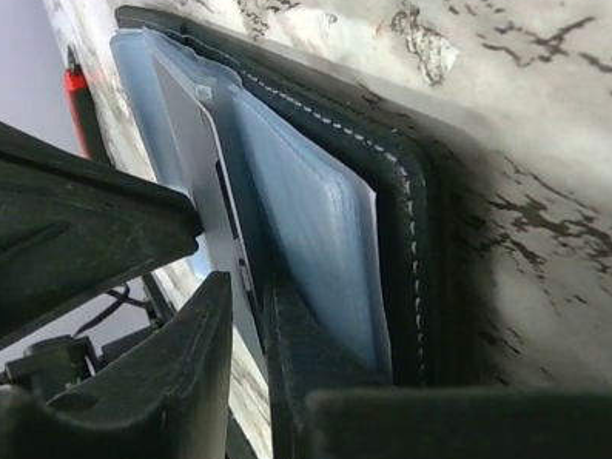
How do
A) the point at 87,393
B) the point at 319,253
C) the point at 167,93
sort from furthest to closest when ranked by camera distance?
the point at 167,93 > the point at 319,253 > the point at 87,393

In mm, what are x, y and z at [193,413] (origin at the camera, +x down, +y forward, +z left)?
(24, 78, 15)

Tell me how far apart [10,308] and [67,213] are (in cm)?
3.7

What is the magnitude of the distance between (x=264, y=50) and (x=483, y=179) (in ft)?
0.195

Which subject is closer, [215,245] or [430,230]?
[430,230]

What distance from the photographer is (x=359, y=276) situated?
8.9cm

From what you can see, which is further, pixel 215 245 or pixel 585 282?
pixel 215 245

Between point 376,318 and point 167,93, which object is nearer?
point 376,318

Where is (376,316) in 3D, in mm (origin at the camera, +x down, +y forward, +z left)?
(13, 90, -10)

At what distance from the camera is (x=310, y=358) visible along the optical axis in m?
0.090

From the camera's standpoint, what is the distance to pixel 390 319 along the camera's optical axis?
0.293ft

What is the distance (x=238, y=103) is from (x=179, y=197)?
0.215 feet

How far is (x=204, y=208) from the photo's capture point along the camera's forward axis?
6.63 inches

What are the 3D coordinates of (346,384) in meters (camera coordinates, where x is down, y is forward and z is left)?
(0.020, 0.080, -0.005)

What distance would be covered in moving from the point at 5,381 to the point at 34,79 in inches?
13.69

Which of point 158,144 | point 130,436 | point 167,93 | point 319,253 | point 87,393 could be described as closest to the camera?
point 130,436

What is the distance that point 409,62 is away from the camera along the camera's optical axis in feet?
0.243

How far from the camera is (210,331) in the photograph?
10.2cm

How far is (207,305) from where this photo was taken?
116mm

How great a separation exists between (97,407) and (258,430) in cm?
25.7

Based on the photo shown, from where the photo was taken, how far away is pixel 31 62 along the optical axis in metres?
0.644

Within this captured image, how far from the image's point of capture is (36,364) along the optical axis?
1.590 ft

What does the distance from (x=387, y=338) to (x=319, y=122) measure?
34 mm
